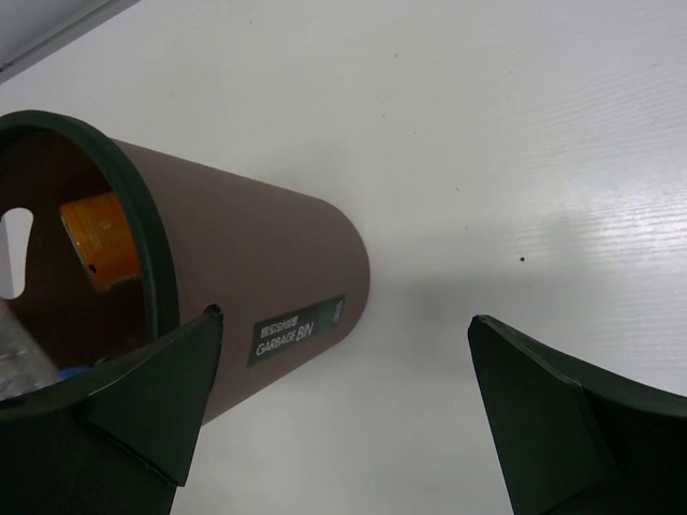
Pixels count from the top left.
[request] Where along the depth axis is the spot at (x=454, y=273), counting from the camera? Use centimetres. Use a full sentence.
[reply] The depth at the spot at (x=454, y=273) is 35.5 centimetres.
[request] Where along the depth axis is the spot at (x=385, y=102), counting from the camera? Use centimetres. Use a full sentence.
[reply] The depth at the spot at (x=385, y=102) is 37.5 centimetres.
[request] Where along the depth axis is the spot at (x=439, y=55), counting from the camera? Use centimetres. Use a full sentence.
[reply] The depth at the spot at (x=439, y=55) is 35.2 centimetres.
[request] Where along the depth axis is the spot at (x=653, y=418), counting from the camera? Use centimetres. Use a full sentence.
[reply] The depth at the spot at (x=653, y=418) is 6.1 centimetres.
[request] Where along the depth axis is the spot at (x=113, y=435), counting from the camera? Use centimetres. Use a full sentence.
[reply] The depth at the spot at (x=113, y=435) is 8.2 centimetres.
[request] Where along the depth axis is the spot at (x=132, y=160), counting from the camera? Use centimetres. Use a full sentence.
[reply] The depth at the spot at (x=132, y=160) is 18.8 centimetres.
[request] The spot at (x=135, y=437) is less than 19 centimetres from camera, true? Write 1 for yes and 0 for no.
[reply] 1
